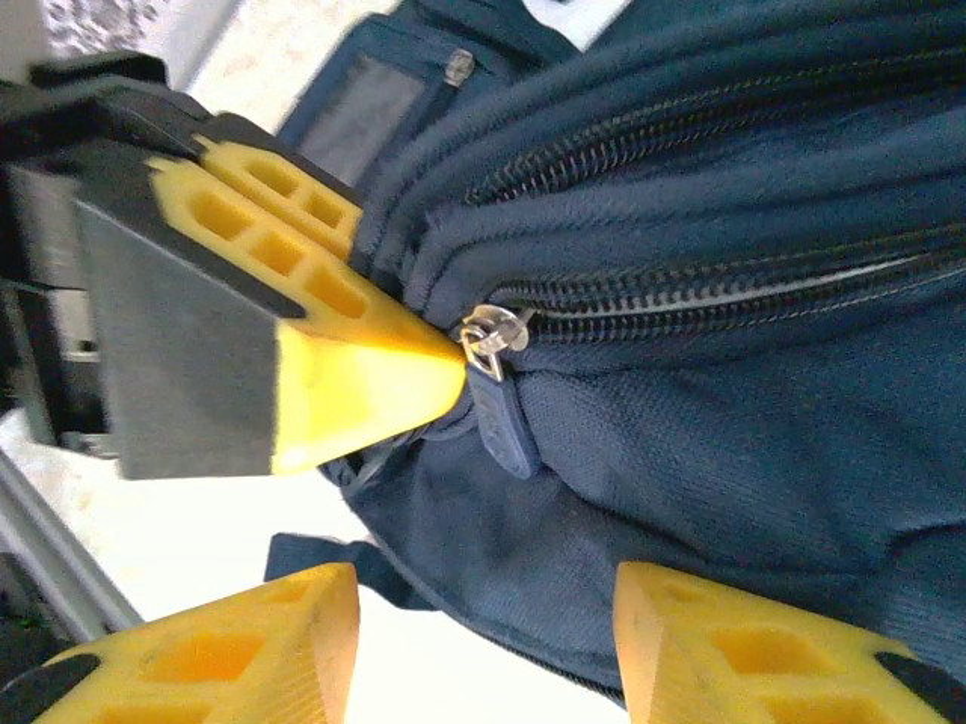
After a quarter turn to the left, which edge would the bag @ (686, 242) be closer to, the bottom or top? Top.
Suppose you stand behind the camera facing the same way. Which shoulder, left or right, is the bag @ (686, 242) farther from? Left.
